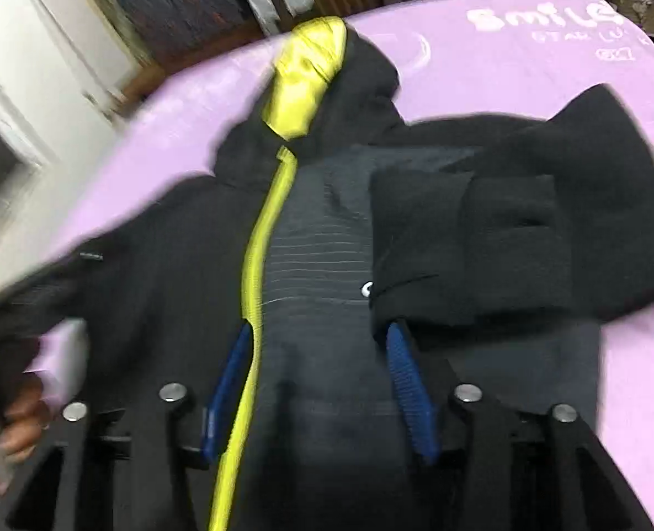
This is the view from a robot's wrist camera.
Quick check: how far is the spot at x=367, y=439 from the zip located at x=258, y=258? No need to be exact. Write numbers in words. One hundred thirty-one millimetres.
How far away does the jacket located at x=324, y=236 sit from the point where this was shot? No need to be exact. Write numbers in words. Two hundred seven millimetres.
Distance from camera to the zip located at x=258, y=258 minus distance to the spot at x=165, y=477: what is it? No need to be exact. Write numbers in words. One hundred sixty-seven millimetres.
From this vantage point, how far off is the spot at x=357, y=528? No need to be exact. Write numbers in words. One hundred twelve millimetres.
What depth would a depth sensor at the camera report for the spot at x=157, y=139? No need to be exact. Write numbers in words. Four hundred sixty-one millimetres.
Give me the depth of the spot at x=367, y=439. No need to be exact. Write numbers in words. One hundred thirty-six millimetres.
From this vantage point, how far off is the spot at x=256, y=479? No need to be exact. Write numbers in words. One hundred thirty-nine millimetres.
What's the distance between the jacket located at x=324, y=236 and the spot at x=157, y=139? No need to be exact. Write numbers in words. Four hundred nine millimetres.
